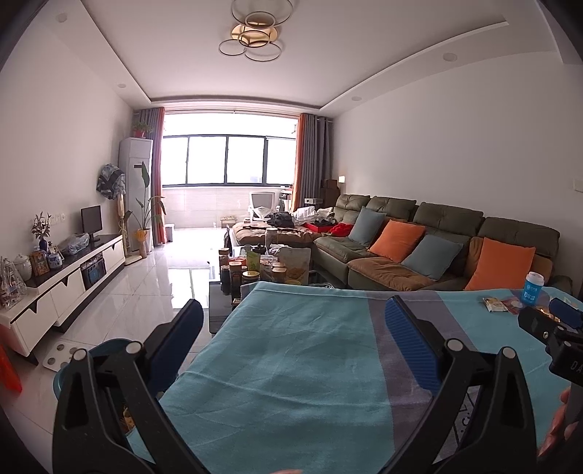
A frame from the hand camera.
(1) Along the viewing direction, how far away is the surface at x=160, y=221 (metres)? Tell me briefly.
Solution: From the viewpoint of this photo, the surface at x=160, y=221 is 3.00 meters away.
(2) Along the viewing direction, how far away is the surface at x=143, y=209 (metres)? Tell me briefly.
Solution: From the viewpoint of this photo, the surface at x=143, y=209 is 2.61 meters away.
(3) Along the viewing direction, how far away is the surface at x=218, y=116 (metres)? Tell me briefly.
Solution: From the viewpoint of this photo, the surface at x=218, y=116 is 3.42 meters away.
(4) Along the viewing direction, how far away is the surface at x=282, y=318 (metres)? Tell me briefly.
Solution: From the viewpoint of this photo, the surface at x=282, y=318 is 0.32 meters away.
